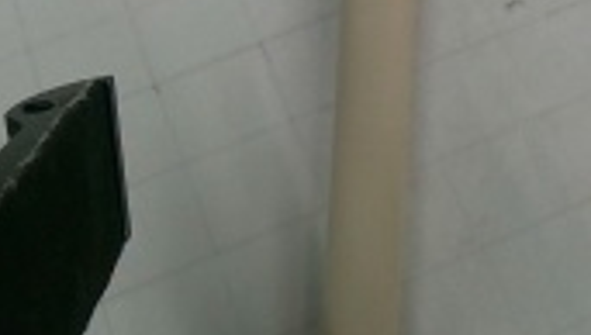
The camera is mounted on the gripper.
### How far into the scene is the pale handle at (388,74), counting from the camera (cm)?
approximately 16 centimetres

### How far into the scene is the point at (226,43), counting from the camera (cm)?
approximately 16 centimetres

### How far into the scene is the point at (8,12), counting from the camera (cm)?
approximately 17 centimetres

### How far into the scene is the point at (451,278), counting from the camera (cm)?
approximately 14 centimetres

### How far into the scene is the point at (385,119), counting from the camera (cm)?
approximately 15 centimetres

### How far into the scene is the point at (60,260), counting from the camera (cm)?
approximately 8 centimetres

